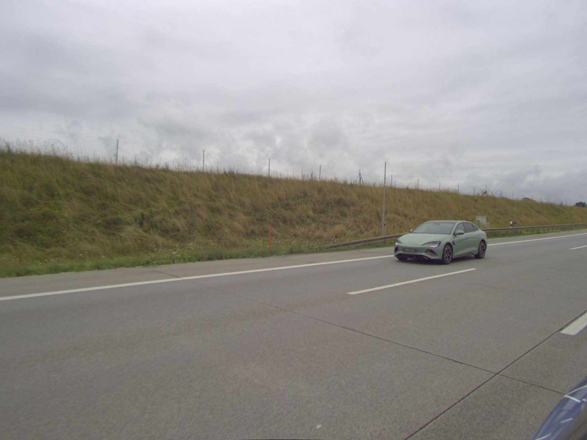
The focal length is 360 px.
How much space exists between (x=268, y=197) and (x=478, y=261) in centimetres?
1295

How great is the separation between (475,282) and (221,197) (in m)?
14.8

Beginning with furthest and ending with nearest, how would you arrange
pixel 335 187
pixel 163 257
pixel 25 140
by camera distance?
1. pixel 335 187
2. pixel 25 140
3. pixel 163 257

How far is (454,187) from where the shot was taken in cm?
4534

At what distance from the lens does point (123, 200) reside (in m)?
16.9

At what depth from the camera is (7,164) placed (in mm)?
15242

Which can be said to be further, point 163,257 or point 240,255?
point 240,255

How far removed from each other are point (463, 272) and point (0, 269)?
41.8 feet

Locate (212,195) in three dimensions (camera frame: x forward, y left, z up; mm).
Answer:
(20429, 4579, 1309)

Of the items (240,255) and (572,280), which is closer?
(572,280)

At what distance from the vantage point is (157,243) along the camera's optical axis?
15.4 metres

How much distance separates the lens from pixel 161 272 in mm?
9839

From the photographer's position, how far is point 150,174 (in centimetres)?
1916

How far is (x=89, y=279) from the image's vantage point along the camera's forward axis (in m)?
8.79

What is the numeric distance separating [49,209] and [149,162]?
6747 mm

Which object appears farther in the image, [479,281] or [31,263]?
[31,263]

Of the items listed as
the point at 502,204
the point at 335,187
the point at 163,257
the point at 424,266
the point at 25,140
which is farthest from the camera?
the point at 502,204

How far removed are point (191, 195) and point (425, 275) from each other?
43.7 ft

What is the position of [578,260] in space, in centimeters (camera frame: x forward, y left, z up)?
(1357, -1038, -140)

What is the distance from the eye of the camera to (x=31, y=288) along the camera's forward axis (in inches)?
298

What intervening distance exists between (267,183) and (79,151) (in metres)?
11.1

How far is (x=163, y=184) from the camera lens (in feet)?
62.8

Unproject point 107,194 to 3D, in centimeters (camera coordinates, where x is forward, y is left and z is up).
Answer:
(1674, 866, 115)
